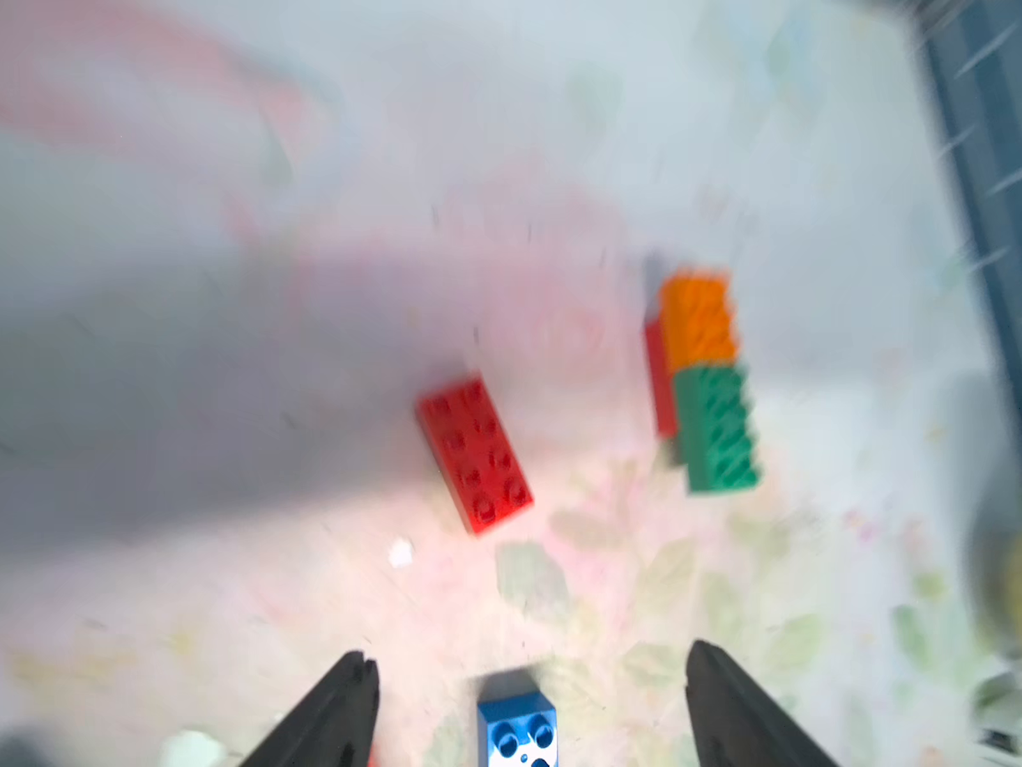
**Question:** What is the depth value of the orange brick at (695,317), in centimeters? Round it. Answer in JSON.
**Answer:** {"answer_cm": 21}

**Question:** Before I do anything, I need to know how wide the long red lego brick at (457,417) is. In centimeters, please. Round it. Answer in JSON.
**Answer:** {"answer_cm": 3}

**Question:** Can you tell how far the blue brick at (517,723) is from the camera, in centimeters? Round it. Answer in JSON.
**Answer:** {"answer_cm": 18}

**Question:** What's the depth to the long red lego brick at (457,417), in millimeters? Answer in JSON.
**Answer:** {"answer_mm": 186}

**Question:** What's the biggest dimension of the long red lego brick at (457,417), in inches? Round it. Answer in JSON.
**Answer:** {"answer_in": 2}

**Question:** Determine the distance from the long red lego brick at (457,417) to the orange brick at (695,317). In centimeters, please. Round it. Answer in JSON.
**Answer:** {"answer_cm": 12}

